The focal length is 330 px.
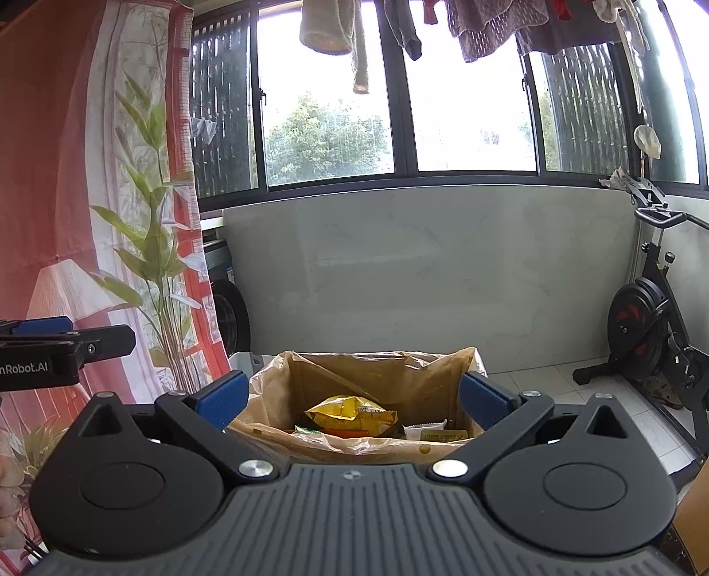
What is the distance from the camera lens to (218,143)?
1609 mm

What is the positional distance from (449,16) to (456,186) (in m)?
0.80

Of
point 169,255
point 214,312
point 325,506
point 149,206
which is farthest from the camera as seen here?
point 214,312

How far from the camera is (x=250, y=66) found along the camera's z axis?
1427mm

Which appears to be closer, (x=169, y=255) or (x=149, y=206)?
(x=149, y=206)

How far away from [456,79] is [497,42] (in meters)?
0.52

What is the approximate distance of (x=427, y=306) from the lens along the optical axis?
61.57 inches

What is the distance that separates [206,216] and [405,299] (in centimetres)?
105.0

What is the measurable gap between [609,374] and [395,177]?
1554 millimetres

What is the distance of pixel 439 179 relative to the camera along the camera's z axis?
4.946 feet

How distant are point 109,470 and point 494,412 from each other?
10.2 cm

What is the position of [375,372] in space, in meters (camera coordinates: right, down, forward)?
(0.032, 0.116, 0.470)

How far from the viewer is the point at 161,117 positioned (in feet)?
2.18

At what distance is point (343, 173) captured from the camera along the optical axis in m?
1.57

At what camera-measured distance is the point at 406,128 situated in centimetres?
147.5

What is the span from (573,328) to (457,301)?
73.0 centimetres

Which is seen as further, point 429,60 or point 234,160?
point 234,160

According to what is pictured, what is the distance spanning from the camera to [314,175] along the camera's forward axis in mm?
1588

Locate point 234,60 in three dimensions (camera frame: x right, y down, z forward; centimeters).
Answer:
(-68.2, -132.8, 146.0)

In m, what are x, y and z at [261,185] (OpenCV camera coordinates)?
(-0.473, -0.550, 1.592)

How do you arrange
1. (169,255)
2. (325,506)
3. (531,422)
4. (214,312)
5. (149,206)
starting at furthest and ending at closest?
(214,312), (169,255), (149,206), (531,422), (325,506)

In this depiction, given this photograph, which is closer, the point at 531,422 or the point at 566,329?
the point at 531,422

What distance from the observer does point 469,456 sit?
6.0 cm
